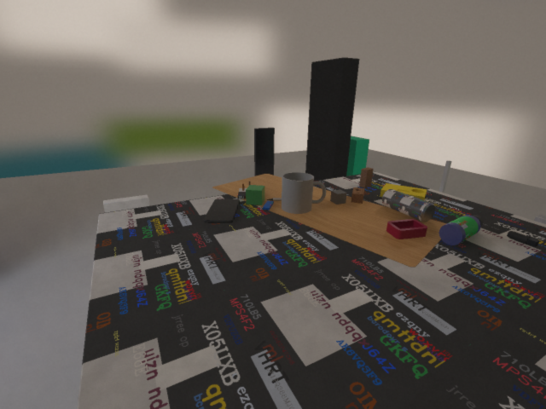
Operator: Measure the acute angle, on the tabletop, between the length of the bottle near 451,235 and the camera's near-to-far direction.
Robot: Approximately 55 deg
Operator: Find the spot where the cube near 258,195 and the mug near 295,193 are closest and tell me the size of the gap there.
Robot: Approximately 6 centimetres
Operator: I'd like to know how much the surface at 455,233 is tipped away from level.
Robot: Approximately 89 deg
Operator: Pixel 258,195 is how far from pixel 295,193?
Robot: Approximately 12 centimetres
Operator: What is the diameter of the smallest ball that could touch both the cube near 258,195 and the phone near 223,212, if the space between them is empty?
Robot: Approximately 2 centimetres
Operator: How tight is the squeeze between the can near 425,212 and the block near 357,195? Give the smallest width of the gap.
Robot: Approximately 5 centimetres
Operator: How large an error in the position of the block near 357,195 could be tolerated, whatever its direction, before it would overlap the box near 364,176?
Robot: Approximately 10 centimetres
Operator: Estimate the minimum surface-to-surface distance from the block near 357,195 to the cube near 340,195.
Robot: Approximately 2 centimetres
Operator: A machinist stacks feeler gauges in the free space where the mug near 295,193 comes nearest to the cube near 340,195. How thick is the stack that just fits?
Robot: Approximately 6 centimetres
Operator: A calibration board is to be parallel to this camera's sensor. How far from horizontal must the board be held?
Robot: Approximately 69 deg
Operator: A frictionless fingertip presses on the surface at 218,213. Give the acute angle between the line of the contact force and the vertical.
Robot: Approximately 0 deg
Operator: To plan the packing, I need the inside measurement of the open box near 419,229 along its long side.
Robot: Approximately 6 centimetres
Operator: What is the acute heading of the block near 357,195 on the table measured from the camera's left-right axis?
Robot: Approximately 71 deg
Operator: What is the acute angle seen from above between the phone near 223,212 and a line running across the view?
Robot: Approximately 89 deg
